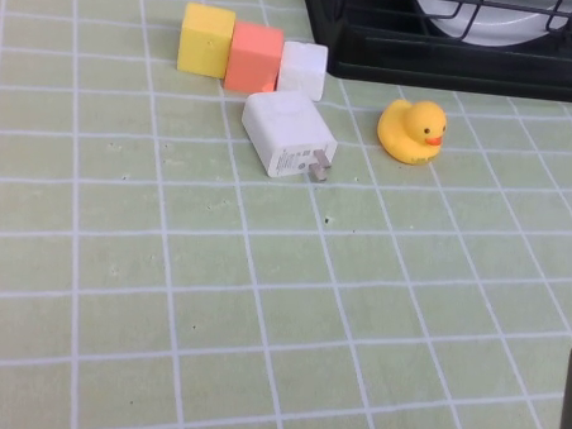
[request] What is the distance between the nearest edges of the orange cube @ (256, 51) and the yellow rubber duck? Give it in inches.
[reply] 3.0
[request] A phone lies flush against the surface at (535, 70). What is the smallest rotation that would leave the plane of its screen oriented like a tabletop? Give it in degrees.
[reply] 22
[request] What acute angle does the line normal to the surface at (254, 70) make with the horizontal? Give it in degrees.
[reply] 4
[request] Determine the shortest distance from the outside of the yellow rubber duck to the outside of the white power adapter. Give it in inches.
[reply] 1.9
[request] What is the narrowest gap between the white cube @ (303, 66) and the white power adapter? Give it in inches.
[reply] 1.1
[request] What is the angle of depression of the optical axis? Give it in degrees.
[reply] 46
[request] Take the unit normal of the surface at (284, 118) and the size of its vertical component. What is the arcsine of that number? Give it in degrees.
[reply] 89
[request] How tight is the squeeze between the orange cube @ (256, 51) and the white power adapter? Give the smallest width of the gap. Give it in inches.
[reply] 1.0
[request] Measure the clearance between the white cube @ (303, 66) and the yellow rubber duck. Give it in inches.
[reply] 1.8
